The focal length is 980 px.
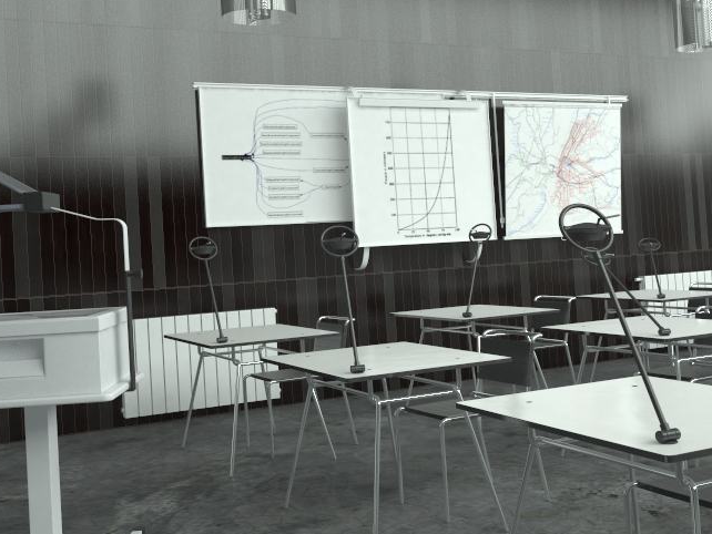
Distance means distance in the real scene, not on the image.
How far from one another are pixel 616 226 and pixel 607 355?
1088 mm

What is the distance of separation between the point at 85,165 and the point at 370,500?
126 inches

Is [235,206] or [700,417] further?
[235,206]

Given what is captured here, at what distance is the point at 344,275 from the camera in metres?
3.75

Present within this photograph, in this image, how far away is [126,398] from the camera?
649 centimetres

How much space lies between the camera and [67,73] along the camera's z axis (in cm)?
640

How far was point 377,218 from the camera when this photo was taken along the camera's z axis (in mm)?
7068

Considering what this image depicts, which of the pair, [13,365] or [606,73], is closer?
[13,365]

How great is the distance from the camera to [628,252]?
328 inches

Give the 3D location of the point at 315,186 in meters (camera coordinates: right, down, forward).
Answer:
(-0.29, -0.58, 7.07)

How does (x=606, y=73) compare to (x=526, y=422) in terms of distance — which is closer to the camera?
(x=526, y=422)

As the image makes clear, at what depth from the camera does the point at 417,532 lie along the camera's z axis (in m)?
3.87

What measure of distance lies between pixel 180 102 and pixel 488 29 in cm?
262

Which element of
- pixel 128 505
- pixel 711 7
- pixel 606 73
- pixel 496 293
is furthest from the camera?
pixel 606 73

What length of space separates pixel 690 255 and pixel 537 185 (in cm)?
183

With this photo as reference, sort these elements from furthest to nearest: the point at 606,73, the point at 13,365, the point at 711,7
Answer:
the point at 606,73, the point at 711,7, the point at 13,365

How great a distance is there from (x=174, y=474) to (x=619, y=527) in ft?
7.76

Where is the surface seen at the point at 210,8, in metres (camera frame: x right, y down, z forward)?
(-1.01, -1.80, 6.82)

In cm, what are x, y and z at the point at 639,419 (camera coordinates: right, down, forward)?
(70, 38, 243)

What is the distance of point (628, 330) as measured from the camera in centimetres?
224

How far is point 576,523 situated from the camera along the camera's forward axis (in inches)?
151

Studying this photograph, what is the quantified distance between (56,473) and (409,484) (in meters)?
1.65

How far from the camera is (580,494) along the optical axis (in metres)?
4.22
